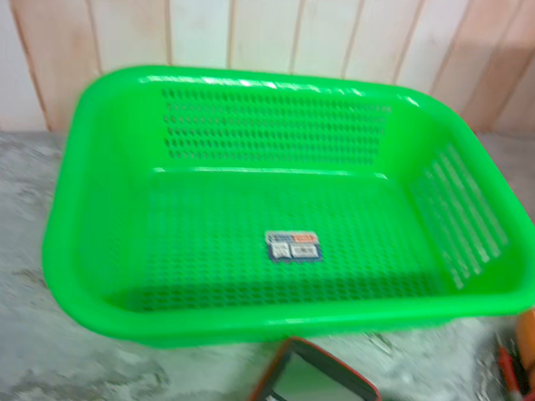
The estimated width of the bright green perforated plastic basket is 36.7 cm.
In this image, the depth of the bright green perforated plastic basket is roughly 43.1 cm.
